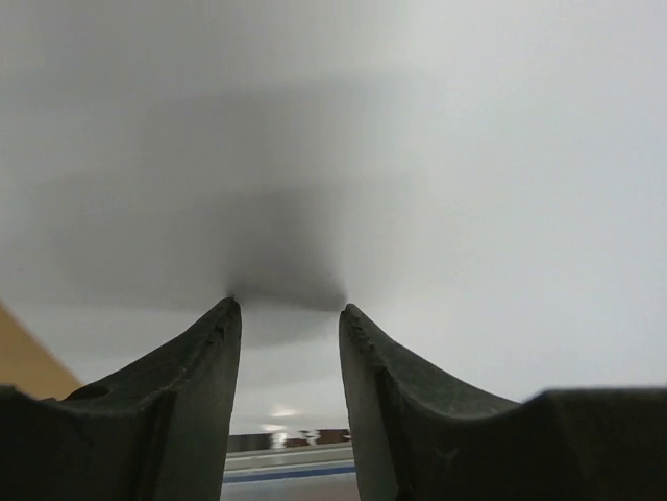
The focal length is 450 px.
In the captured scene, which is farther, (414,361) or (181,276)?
(181,276)

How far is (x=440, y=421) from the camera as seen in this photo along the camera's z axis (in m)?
0.047

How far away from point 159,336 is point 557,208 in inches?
5.44

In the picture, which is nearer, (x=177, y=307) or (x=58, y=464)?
(x=58, y=464)

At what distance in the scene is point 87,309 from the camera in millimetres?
148

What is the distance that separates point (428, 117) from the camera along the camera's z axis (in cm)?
10.1

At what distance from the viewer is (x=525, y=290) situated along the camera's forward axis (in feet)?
0.508

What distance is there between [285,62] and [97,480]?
3.06 inches

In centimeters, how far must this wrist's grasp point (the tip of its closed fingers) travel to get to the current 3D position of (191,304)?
3.3

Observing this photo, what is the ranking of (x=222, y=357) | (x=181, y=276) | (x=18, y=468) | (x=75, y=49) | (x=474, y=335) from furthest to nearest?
(x=474, y=335), (x=181, y=276), (x=222, y=357), (x=75, y=49), (x=18, y=468)

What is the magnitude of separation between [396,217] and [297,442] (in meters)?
0.193

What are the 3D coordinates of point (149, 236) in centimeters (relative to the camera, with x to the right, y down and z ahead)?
(-5.2, -0.4, 12.3)

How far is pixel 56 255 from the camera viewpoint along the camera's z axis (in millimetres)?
126

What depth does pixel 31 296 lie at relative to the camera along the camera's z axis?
0.139 metres

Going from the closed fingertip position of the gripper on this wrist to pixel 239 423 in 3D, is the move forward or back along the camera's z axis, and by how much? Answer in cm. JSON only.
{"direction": "forward", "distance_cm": 8.8}

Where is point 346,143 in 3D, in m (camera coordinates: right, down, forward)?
(0.003, -0.025, 0.105)

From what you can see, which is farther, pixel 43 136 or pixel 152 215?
pixel 152 215

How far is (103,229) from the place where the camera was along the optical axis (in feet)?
0.394

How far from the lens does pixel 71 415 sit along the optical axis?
0.039 meters

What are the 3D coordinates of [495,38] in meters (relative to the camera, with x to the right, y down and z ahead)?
(0.031, -0.041, 0.089)

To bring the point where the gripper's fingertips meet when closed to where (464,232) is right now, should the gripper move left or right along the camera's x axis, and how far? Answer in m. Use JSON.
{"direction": "right", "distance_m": 0.052}

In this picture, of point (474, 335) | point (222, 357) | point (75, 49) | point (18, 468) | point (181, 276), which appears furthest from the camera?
point (474, 335)

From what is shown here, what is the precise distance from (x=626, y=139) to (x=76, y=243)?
0.472 feet

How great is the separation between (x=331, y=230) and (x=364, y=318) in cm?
2.6

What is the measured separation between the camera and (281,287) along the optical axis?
0.144 meters

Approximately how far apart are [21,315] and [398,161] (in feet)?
0.449

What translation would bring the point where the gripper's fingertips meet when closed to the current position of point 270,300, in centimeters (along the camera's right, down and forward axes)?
(-0.6, -0.3, 0.1)
